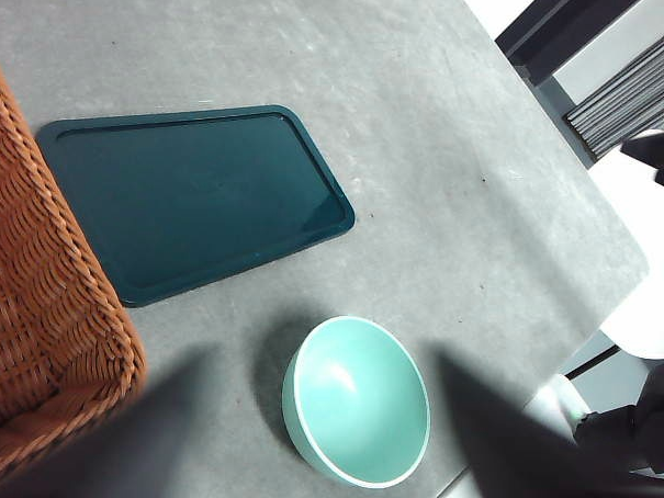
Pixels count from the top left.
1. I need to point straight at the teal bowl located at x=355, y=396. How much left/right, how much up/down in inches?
right 1.1, then down 7.8
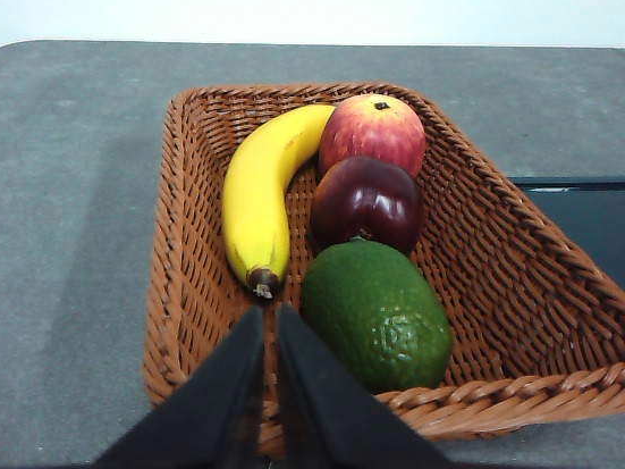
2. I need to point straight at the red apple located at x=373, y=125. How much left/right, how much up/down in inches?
right 2.5, then up 0.0
